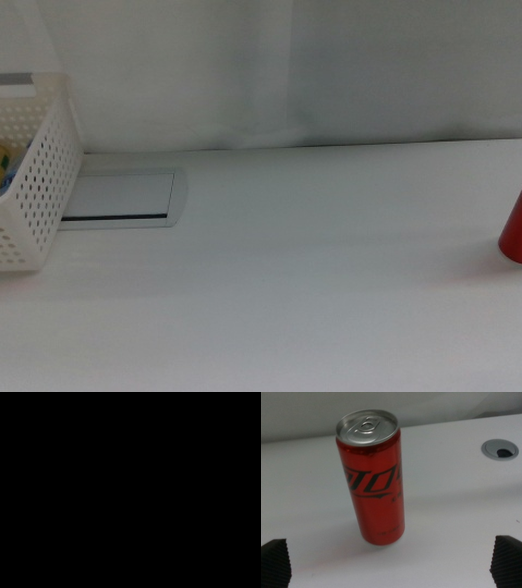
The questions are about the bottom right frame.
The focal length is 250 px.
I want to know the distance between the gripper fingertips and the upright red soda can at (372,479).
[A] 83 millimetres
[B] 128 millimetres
A
